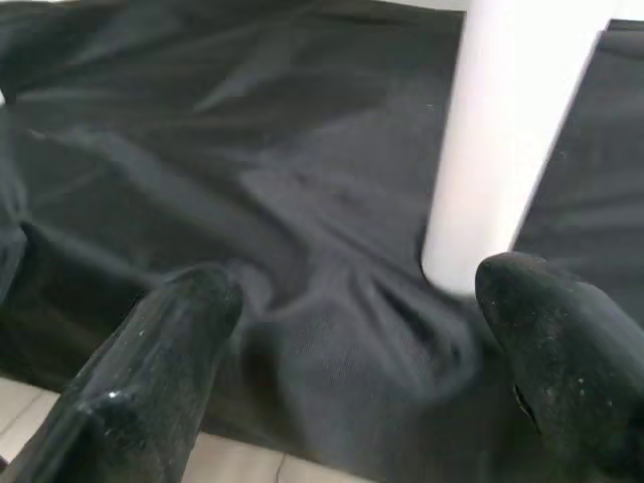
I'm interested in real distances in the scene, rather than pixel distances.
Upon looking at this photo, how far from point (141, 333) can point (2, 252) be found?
6.45 inches

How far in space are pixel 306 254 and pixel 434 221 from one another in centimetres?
5.4

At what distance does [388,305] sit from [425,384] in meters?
0.031

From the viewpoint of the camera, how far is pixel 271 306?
0.157 m

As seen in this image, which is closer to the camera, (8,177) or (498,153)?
(498,153)

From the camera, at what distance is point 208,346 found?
78 mm

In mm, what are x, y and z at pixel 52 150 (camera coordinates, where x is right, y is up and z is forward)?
(-153, 49, 231)

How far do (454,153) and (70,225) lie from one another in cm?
17.2

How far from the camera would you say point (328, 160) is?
23.0 centimetres

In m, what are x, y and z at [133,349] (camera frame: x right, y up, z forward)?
(-0.030, -0.018, 0.065)

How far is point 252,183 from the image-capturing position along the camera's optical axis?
209 millimetres

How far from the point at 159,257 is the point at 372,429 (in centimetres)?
11.1

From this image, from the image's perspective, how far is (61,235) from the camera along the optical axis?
18.6cm

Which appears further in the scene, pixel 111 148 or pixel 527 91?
pixel 111 148

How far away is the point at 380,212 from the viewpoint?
0.195m

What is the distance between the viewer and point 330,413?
0.146 m

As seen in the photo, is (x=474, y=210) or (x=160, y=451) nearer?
(x=160, y=451)

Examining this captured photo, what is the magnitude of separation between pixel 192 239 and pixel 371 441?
11.0cm

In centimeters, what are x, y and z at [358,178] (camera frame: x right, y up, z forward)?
(2.0, 3.1, 21.7)

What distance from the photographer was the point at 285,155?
0.233 metres

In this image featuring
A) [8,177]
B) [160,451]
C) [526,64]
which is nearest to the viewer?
[160,451]

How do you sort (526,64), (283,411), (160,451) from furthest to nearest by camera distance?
(283,411), (526,64), (160,451)

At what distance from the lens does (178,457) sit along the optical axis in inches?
2.69
